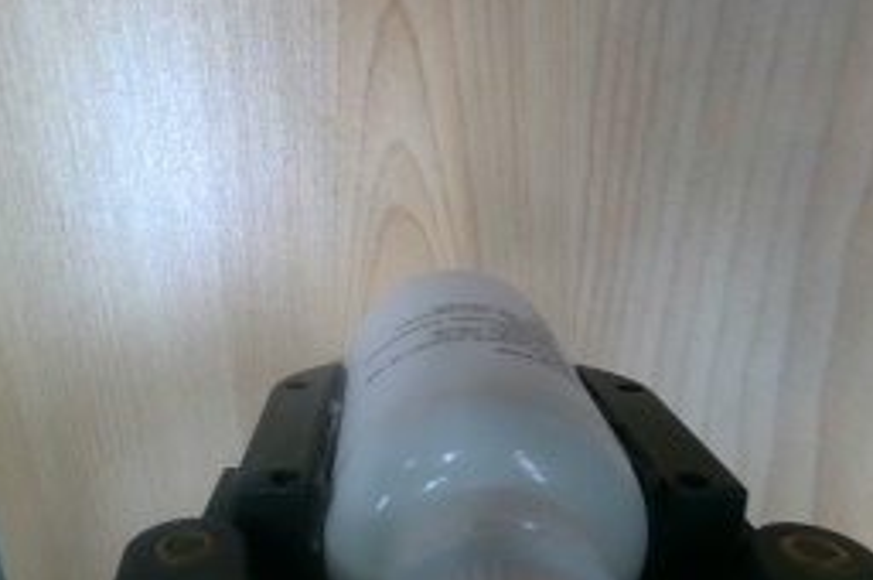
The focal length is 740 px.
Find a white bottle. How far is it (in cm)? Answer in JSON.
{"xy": [485, 520], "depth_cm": 6.7}
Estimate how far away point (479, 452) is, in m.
0.072
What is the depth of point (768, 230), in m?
0.182
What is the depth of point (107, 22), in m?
0.167
